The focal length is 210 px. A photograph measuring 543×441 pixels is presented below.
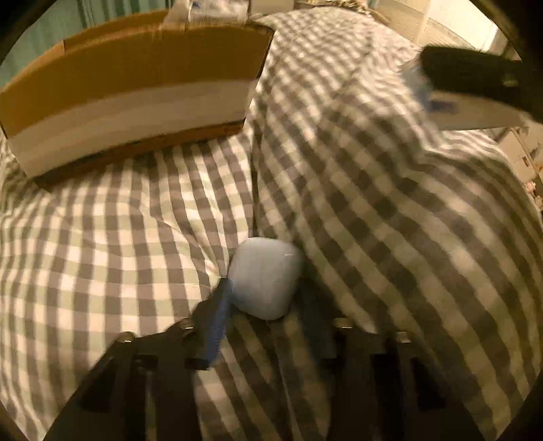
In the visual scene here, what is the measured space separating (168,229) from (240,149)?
10.5 cm

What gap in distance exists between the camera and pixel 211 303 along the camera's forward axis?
9.4cm

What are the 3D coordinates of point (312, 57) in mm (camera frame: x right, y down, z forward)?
(55, -197, 170)

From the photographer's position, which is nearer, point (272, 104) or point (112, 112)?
point (112, 112)

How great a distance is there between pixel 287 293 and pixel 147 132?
0.594 ft

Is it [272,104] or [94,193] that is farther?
[272,104]

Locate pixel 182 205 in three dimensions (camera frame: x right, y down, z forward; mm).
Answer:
(-59, -19, 143)

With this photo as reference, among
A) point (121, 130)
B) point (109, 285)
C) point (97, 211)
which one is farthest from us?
point (121, 130)

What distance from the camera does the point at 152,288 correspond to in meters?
0.102

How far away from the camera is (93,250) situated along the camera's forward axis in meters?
0.091

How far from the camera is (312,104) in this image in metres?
0.153

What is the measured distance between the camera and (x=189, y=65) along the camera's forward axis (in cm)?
11.9

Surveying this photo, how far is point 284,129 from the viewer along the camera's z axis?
0.160 metres

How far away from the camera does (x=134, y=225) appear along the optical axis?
12.2cm

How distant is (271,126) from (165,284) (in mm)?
151

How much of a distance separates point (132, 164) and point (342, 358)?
205 millimetres

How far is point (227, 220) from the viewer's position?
15.4cm

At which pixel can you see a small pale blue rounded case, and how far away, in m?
[265,276], 0.110 m

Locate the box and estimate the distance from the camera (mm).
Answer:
(129, 95), 114 mm
